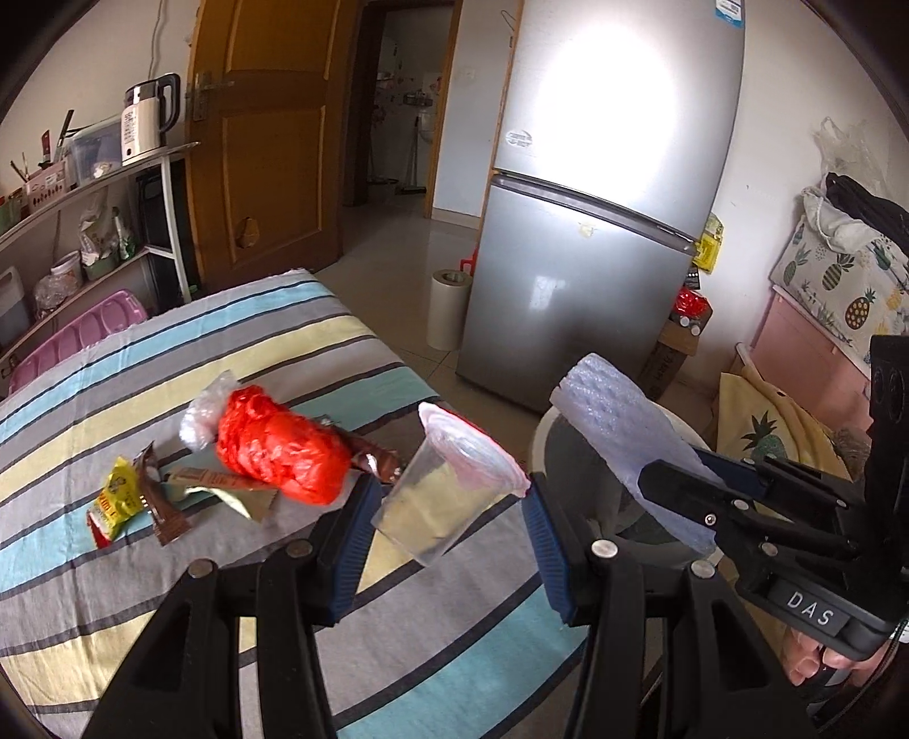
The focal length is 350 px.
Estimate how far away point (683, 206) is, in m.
0.516
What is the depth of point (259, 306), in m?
0.353
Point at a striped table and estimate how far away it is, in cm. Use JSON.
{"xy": [171, 353], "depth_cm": 27.8}
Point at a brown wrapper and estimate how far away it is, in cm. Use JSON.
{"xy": [165, 515], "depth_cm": 15.3}
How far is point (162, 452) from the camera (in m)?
0.197
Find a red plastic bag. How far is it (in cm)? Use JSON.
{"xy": [279, 449], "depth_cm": 16.5}
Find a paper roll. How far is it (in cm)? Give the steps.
Location: (449, 310)
Edges: (438, 350), (453, 269)
Size in the image = √((453 - 438)² + (350 - 269)²) = 82 px
Real size ≈ 27.7 cm
Depth = focal length × real size / size in the image = 350 × 27.7 / 82 = 118.2 cm
